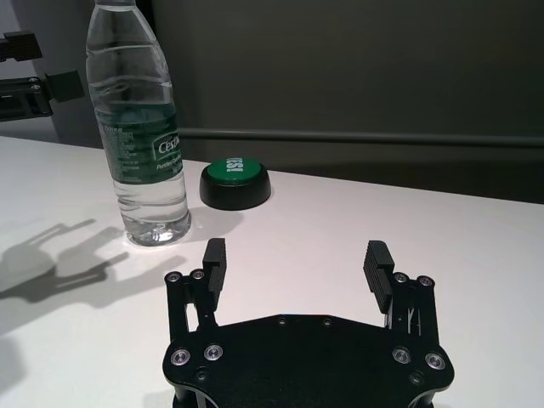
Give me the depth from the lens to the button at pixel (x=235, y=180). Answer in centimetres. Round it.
Looks like 36 centimetres.

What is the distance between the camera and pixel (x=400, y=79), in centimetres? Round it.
77 centimetres or so.

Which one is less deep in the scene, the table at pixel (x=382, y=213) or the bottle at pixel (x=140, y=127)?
I'd say the bottle.

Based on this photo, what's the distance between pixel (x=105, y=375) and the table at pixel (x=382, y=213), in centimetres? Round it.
About 29 centimetres.

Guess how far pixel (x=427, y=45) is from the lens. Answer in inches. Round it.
29 inches from the camera.

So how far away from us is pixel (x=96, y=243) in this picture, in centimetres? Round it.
Depth: 32 centimetres.

